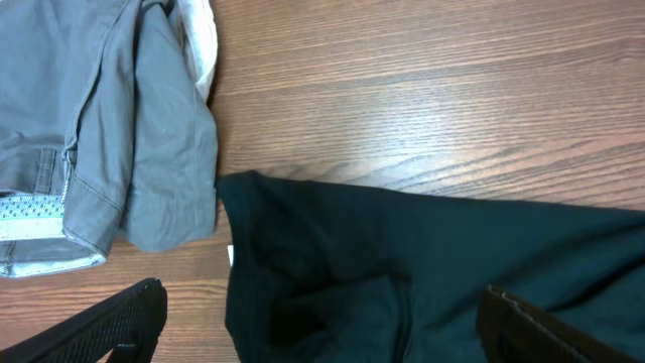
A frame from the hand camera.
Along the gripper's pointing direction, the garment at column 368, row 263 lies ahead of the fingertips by 0.212 m.
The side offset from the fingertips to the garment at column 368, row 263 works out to 0.049 m right.
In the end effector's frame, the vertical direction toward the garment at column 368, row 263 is down.
